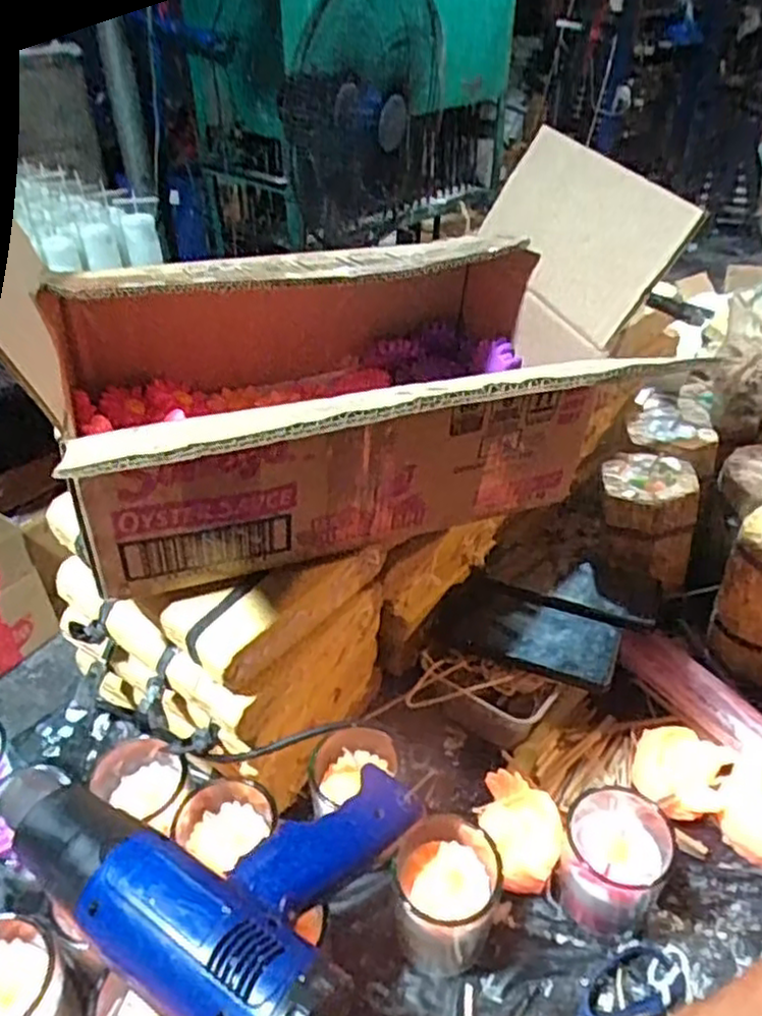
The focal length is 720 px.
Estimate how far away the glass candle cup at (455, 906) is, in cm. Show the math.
Opposite edges: (448, 814), (448, 978)
True span ~ 11.4 cm
Apparent span = 978 - 814 = 164 px
Depth = focal length * true span / apparent span = 720 * 11.4 / 164 = 50.0 cm
